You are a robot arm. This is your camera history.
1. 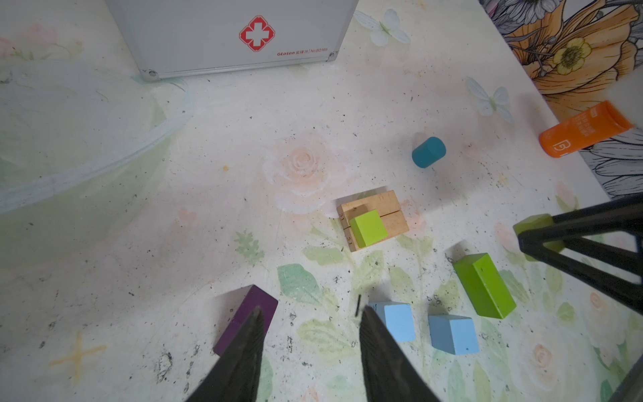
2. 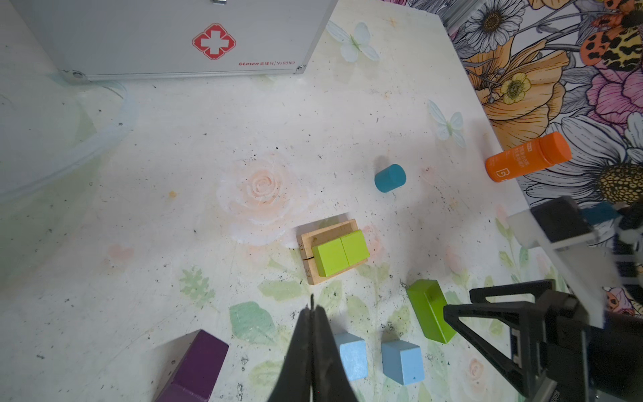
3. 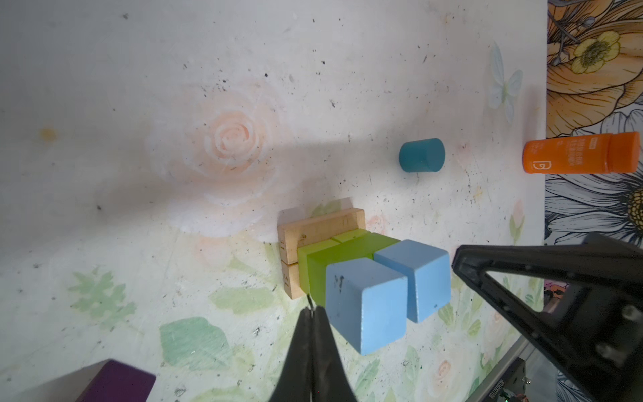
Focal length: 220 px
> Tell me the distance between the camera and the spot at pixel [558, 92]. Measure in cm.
46.6
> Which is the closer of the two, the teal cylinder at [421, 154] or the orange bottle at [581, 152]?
teal cylinder
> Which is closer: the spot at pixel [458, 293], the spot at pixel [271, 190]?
spot at pixel [271, 190]
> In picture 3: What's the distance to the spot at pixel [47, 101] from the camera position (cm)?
11.0
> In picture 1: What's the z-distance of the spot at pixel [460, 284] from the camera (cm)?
27.9
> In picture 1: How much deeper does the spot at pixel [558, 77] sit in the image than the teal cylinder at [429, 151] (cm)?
22.2
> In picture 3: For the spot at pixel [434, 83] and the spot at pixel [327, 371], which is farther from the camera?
spot at pixel [434, 83]
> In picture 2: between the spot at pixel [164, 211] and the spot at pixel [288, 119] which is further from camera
spot at pixel [288, 119]
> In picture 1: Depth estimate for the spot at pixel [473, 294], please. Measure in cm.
26.8
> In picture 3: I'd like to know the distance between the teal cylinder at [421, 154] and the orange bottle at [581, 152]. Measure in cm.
30.3
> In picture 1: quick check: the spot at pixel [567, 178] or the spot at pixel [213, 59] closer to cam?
spot at pixel [213, 59]
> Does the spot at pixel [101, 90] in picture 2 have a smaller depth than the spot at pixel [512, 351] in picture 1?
yes
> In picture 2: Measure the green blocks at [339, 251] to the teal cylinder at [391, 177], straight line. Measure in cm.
12.5
